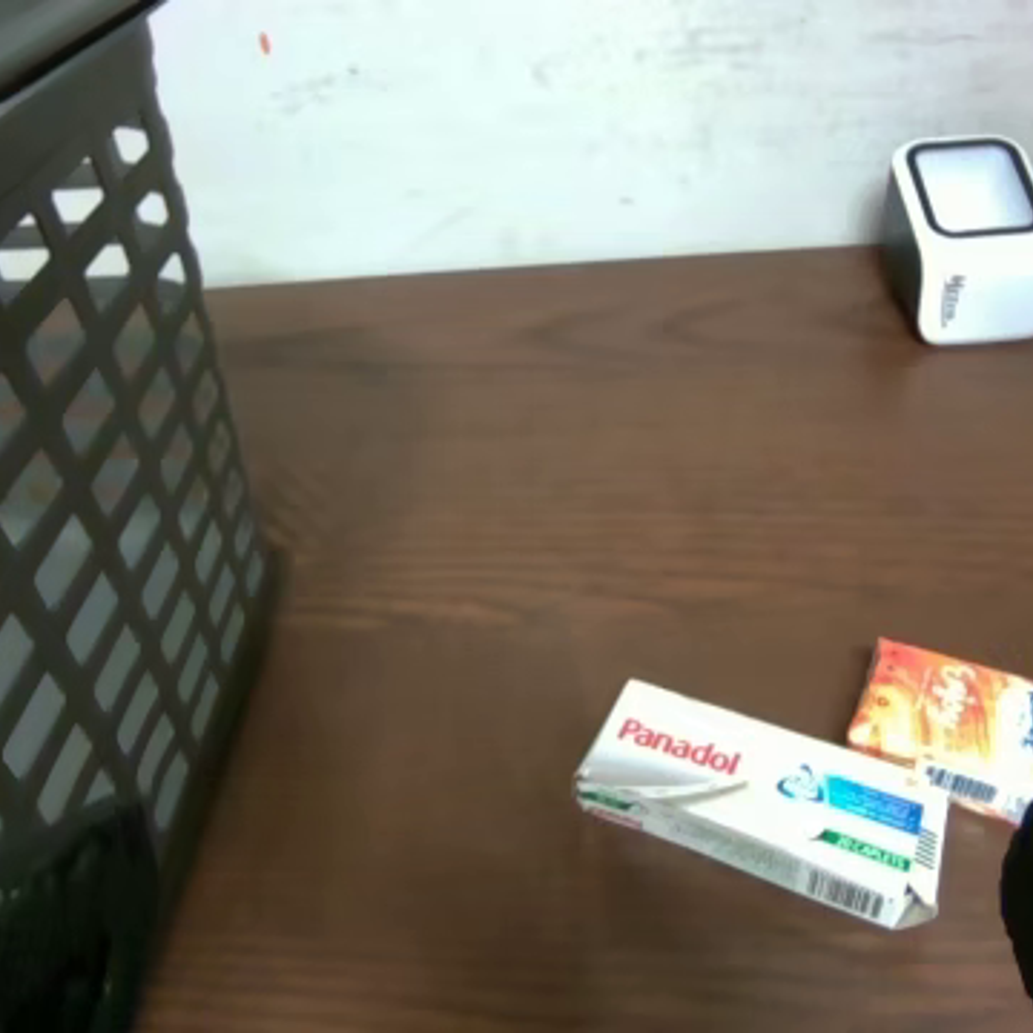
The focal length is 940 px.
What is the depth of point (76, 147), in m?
0.232
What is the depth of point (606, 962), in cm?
32.0
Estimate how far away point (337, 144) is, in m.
0.620
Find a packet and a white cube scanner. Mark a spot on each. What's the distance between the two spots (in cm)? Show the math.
Packet: pixel (956, 718), depth ≈ 35.0 cm
White cube scanner: pixel (968, 233), depth ≈ 54.1 cm
Difference in the image plane ≈ 25.6 cm
Depth difference = 54.1 - 35.0 = 19.1 cm
Straight-line distance = √(difference in the image plane² + depth difference²) = √(25.6² + 19.1²) = 31.9 cm
